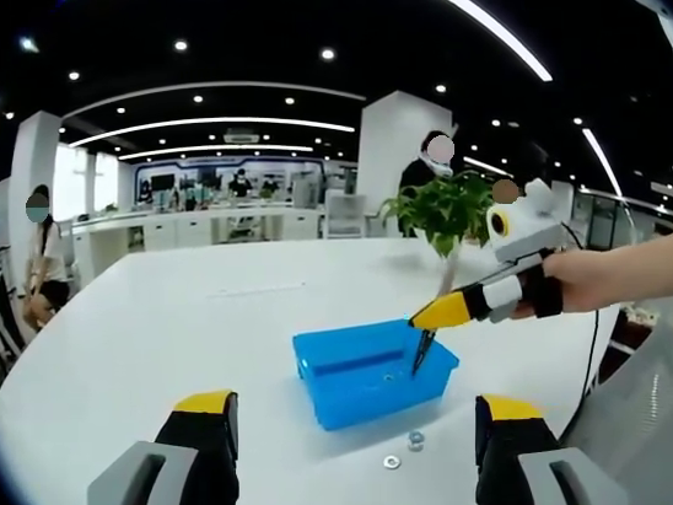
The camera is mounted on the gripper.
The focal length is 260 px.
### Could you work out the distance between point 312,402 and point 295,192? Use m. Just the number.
3.447

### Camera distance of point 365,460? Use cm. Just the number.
17.7

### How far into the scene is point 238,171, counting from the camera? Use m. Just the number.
4.821

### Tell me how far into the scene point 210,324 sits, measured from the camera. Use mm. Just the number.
406

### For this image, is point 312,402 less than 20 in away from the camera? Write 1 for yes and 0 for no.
1

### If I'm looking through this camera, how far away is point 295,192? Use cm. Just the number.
349.1

